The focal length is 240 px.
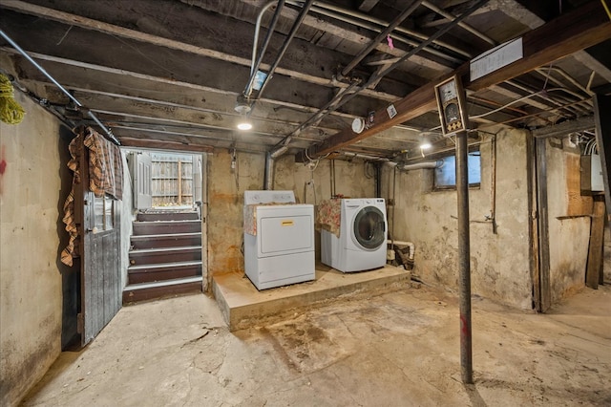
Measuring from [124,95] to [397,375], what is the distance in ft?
9.59

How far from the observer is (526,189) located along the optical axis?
8.77 ft

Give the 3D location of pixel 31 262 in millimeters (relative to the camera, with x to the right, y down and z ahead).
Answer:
(-1943, 416, 1694)

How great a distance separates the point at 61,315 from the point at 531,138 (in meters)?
4.96

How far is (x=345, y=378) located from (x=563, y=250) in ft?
10.8

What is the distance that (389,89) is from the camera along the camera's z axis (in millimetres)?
1909

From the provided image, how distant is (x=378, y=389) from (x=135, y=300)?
3.17 meters

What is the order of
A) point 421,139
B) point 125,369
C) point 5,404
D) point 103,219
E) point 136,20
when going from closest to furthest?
point 136,20
point 5,404
point 125,369
point 103,219
point 421,139

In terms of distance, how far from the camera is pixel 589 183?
3240 mm

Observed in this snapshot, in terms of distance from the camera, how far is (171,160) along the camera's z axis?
8.11 metres

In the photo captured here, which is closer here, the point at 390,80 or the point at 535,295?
the point at 390,80

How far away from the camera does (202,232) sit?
353 cm

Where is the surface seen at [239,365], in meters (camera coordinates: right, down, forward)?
(-0.52, 1.28, 1.89)

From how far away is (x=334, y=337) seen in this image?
2242 millimetres

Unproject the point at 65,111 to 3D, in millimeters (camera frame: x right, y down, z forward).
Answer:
(-2098, -805, 2092)

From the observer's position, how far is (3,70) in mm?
1376

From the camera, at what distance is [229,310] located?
240 centimetres

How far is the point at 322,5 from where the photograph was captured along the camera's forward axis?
1.03m

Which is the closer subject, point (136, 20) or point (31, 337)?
point (136, 20)

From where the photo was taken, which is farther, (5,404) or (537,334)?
(537,334)

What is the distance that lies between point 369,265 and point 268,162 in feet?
7.17

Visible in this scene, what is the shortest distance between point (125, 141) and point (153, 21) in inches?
93.7

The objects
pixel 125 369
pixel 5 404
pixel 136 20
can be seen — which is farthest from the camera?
pixel 125 369
